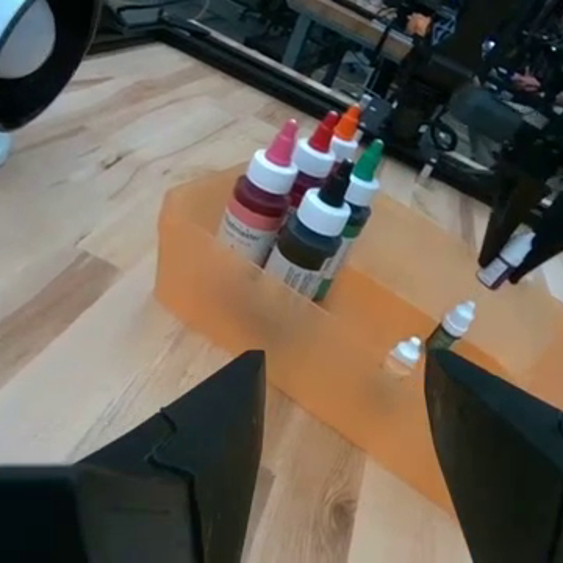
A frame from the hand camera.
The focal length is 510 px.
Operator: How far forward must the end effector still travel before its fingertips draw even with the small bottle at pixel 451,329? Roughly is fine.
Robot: About 24 centimetres along the axis.
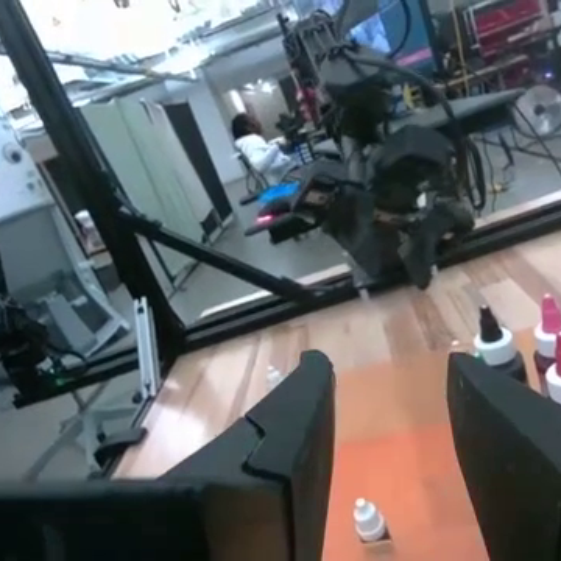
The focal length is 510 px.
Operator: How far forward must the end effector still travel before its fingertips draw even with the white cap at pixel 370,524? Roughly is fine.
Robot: About 15 centimetres along the axis.
